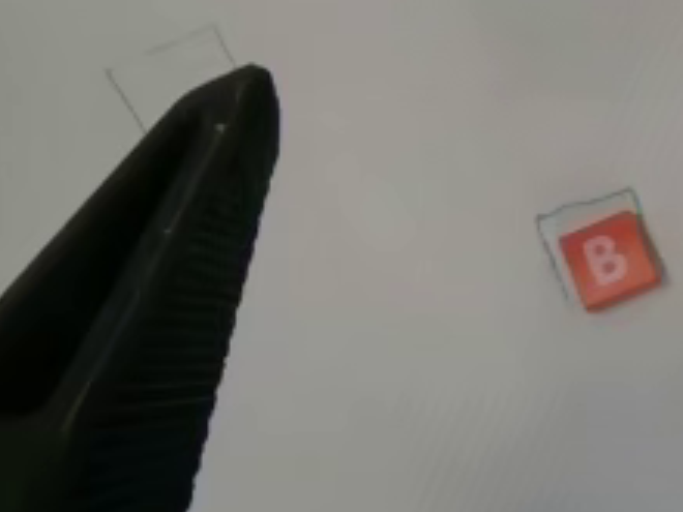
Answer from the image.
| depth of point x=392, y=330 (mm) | 402 |
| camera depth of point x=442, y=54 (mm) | 405 |
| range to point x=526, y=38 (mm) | 395 |
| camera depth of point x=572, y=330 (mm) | 382 |
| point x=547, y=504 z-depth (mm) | 380 |
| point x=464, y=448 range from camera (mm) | 390 |
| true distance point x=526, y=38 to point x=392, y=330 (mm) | 128 |
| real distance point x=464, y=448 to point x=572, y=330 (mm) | 61 |
